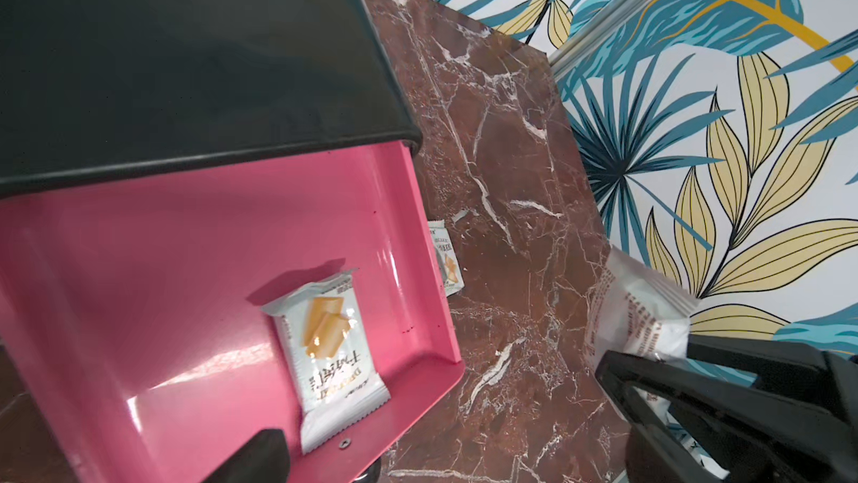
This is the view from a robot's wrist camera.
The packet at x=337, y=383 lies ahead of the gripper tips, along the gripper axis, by 8.2 cm.
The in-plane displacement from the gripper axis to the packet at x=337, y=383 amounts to 6.5 cm to the left and 6.9 cm down.
